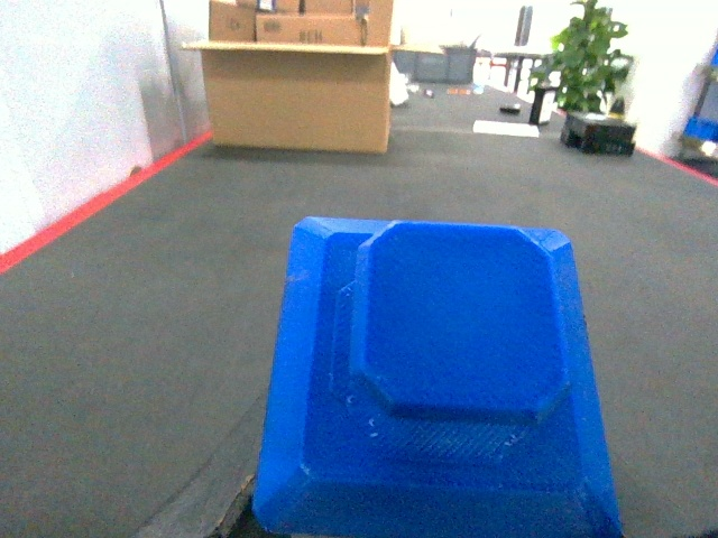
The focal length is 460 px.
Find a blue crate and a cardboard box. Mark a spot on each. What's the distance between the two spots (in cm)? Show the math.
Blue crate: pixel (385, 423), depth ≈ 6.1 cm
Cardboard box: pixel (275, 28), depth ≈ 108.2 cm
Offset across the image ≈ 66.6 cm
Depth offset = 108.2 - 6.1 = 102.1 cm
Total distance = √(offset across the image² + depth offset²) = √(66.6² + 102.1²) = 121.9 cm
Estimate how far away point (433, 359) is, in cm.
6.0
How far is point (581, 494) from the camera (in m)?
0.060
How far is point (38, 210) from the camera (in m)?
0.719
